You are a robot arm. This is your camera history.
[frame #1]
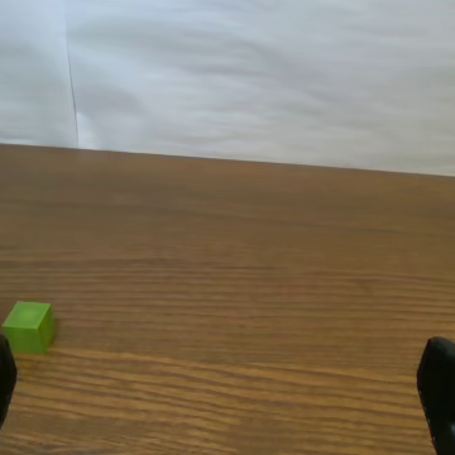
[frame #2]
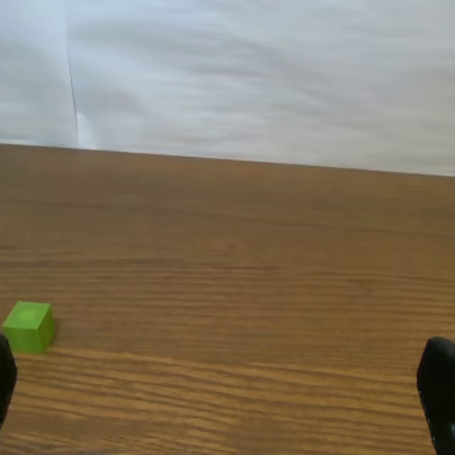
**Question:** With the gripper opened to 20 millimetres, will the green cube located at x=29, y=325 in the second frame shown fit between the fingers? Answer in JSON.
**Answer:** {"value": false}

